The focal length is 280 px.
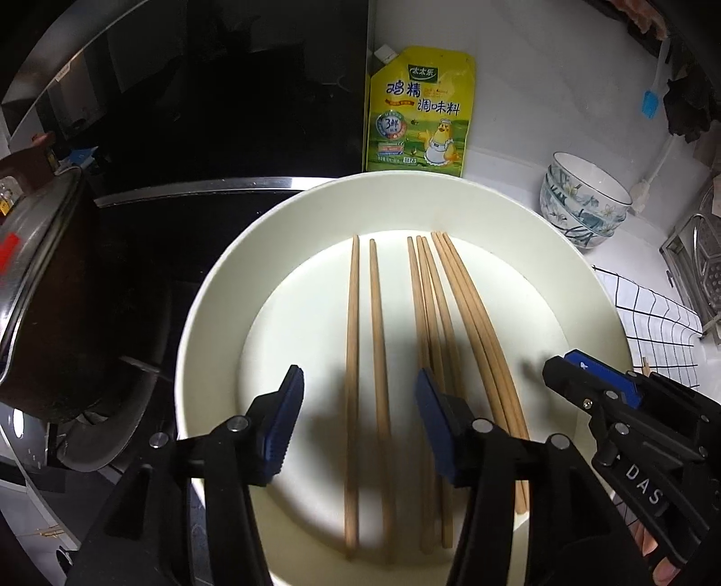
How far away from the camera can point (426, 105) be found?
26.1cm

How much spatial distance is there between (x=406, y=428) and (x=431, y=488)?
44mm

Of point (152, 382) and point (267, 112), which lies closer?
point (152, 382)

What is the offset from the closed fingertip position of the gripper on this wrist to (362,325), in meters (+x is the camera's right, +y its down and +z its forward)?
(0.002, -0.019, 0.064)

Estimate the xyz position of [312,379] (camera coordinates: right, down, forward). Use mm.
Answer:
(-31, 50, 173)

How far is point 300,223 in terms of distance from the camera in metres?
0.192

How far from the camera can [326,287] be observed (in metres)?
0.208

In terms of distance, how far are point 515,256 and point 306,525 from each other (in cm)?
26.2

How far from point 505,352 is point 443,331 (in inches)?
2.09

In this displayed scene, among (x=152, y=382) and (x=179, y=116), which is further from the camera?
(x=179, y=116)

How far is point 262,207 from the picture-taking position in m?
0.290

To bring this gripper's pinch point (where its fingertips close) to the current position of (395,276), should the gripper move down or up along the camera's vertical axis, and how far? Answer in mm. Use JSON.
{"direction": "up", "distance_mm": 55}

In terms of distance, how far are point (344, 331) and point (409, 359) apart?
4.9 centimetres

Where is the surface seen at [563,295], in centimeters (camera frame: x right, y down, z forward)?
(17.3, -0.6, 18.9)

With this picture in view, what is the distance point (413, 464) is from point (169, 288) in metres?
0.215

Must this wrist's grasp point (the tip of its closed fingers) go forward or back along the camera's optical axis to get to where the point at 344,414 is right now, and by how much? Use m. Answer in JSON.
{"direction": "forward", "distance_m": 0.032}

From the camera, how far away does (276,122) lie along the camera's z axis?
24.1cm

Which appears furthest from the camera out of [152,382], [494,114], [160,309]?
[494,114]

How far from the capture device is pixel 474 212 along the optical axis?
21.2cm

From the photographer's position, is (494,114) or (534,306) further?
(494,114)

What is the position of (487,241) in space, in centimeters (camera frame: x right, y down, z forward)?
(11.5, -5.5, 22.7)

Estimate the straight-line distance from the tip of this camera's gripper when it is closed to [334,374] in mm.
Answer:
50

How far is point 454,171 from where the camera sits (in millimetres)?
318

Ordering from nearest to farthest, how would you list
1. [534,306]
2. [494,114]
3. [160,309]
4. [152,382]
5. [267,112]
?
1. [152,382]
2. [160,309]
3. [534,306]
4. [267,112]
5. [494,114]

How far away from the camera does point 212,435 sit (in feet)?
0.222

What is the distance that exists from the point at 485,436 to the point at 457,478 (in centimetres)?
1.5

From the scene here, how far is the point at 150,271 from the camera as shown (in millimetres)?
188
